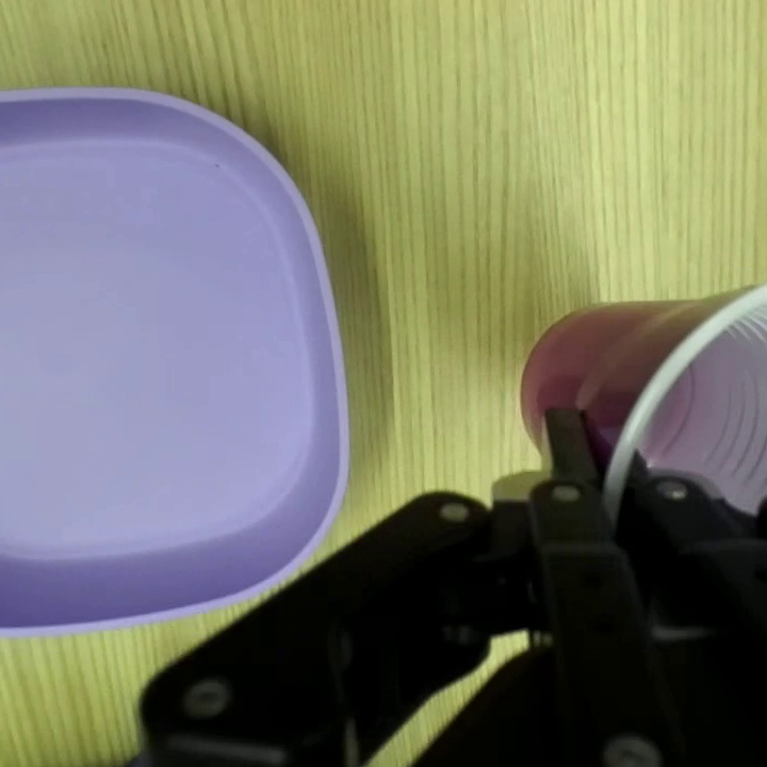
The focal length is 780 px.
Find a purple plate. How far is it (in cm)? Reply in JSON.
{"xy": [44, 310], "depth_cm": 27.8}
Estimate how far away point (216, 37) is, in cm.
26.1
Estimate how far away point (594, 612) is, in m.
0.09
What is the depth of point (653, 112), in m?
0.28
